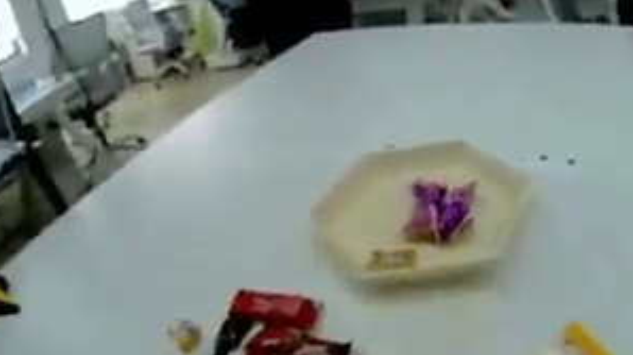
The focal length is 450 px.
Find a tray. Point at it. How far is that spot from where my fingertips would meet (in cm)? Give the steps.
Where the fingertips would meet: pixel (389, 351), depth ≈ 12.8 cm
Tray: pixel (360, 215), depth ≈ 47.5 cm
Ahead = object depth - fingertip depth = 47.5 - 12.8 = 34.7 cm
Right of the fingertips ≈ -0.3 cm
Down from the fingertips ≈ -0.4 cm
Total distance = √(ahead² + right² + down²) = √(34.7² + (-0.3)² + (-0.4)²) = 34.7 cm
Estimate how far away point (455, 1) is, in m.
1.894
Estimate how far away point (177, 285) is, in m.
0.444
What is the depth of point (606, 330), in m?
0.287
